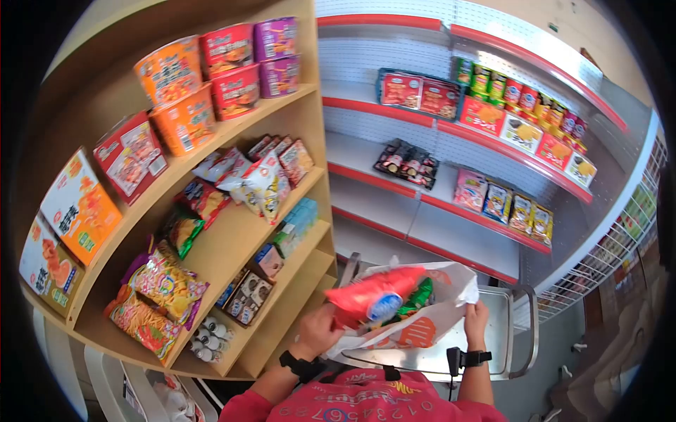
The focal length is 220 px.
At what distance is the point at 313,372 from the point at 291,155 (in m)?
0.617

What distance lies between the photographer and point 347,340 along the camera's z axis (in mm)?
509

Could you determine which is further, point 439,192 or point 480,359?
point 439,192

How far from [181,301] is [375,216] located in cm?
104.4

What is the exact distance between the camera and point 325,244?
1.090m

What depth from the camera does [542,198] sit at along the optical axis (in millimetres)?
780

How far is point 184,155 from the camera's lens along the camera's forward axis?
0.303m

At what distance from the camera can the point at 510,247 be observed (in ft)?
3.104

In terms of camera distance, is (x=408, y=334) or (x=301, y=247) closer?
(x=408, y=334)

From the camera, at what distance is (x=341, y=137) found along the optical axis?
1269 mm

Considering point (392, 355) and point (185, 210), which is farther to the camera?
point (392, 355)

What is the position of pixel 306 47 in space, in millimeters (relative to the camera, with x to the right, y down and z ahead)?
(-104, -460, 449)

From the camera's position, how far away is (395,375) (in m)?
0.363

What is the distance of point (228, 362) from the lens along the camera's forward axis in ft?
1.853

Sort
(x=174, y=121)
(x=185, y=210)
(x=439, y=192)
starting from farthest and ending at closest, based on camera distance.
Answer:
(x=439, y=192) → (x=185, y=210) → (x=174, y=121)

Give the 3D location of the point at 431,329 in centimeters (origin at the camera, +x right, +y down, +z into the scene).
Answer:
(24.3, 31.8, 51.6)

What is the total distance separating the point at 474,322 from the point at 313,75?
73.2 centimetres

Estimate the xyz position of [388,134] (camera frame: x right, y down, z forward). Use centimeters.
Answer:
(22.8, -43.5, 106.7)

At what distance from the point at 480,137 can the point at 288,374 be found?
84.4 centimetres

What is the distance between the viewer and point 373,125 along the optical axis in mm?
1073

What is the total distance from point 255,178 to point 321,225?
51.5 centimetres

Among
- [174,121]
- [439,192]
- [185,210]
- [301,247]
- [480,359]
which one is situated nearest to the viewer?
[174,121]

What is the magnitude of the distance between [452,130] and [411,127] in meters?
0.399
